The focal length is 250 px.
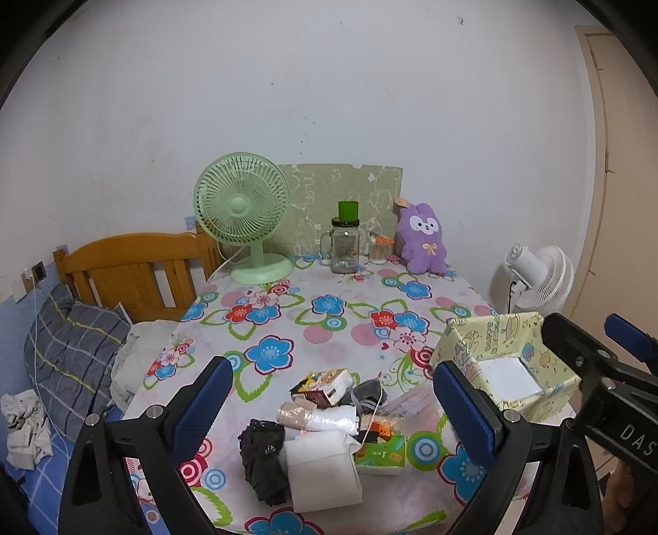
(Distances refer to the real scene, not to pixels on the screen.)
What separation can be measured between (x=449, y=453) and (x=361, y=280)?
470 mm

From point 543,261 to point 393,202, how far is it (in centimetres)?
60.4

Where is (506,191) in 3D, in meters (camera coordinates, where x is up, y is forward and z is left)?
(0.351, 0.715, -0.638)

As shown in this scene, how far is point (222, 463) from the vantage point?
227 mm

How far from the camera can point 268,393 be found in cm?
33.4

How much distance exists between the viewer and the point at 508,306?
757 millimetres

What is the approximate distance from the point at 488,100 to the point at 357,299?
2.685 ft

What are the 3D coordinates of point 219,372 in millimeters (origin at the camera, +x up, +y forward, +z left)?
(-34, 92, 46)

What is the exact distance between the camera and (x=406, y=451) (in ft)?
0.818

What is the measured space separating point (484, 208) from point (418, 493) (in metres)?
0.869

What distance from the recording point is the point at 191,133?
57.9 cm

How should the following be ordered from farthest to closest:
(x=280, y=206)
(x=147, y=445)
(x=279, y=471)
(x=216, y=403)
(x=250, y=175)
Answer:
(x=280, y=206), (x=250, y=175), (x=279, y=471), (x=216, y=403), (x=147, y=445)

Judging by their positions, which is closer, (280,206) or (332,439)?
(332,439)

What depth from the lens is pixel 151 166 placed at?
605mm

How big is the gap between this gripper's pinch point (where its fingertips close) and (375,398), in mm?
189

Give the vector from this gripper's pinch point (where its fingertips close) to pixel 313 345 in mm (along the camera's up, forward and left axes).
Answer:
(-65, 298, 30)

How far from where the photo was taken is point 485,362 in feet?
1.162

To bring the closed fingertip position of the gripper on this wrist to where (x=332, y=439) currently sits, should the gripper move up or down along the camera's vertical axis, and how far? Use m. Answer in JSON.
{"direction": "down", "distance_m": 0.127}

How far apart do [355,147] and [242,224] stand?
39.8 cm

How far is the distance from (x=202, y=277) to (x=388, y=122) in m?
0.777

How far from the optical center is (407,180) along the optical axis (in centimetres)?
70.2

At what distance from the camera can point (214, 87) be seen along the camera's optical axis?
20.36 inches

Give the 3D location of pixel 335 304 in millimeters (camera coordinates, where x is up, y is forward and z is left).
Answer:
(-37, 545, -9)

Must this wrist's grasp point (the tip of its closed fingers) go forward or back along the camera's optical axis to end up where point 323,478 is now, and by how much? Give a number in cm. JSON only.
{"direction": "forward", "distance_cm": 7.2}

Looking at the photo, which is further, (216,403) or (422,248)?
(422,248)

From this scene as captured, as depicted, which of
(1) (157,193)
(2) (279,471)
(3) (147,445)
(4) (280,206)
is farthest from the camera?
(1) (157,193)

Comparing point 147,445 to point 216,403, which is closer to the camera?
point 147,445
